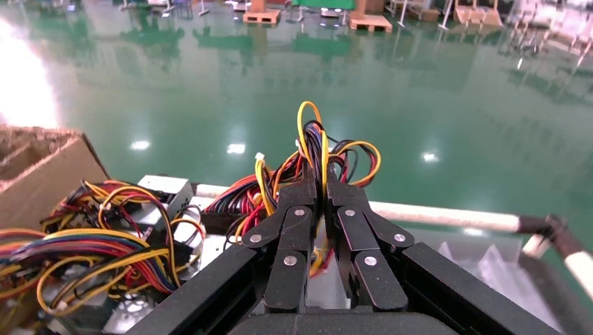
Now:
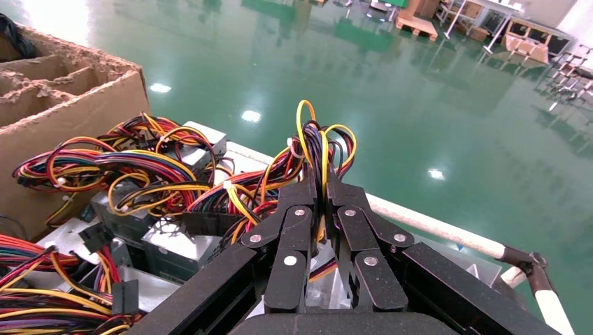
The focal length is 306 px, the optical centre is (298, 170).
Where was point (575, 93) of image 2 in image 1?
[536, 46]
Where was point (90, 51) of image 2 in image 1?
[24, 129]
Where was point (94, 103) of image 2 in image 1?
[31, 185]
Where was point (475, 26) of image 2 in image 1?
[425, 9]
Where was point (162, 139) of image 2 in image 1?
[102, 208]
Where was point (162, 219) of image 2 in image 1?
[127, 298]
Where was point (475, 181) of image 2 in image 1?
[468, 154]
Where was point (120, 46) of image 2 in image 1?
[88, 115]
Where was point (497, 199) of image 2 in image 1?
[495, 166]
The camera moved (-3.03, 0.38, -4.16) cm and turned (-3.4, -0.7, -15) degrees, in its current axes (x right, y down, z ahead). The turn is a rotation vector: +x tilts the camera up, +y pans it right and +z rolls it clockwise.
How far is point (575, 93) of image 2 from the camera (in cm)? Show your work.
In image 1: (536, 46)
Lens distortion: small
Corrected for the turn = (536, 46) rotated by (3.4, 0.7, 15) degrees = (574, 92)
Disparity in x = 574 − 575 = -1 px, too small to triangulate
Depth ≈ 485.7 cm
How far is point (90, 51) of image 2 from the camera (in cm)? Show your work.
In image 1: (24, 129)
Lens distortion: small
Corrected for the turn = (24, 129) rotated by (3.4, 0.7, 15) degrees = (49, 41)
Disparity in x = 49 − 90 = -41 px
Pixels from centre = 49 − 298 = -249 px
Depth = (focal length × move right − pixels from centre × move ahead) ÷ disparity = (306 × (-3.03) − (-249) × (-4.16)) ÷ (-41) = (-927.18 − 1035.84) ÷ (-41) = -1963.02 ÷ (-41) = 47.9 cm
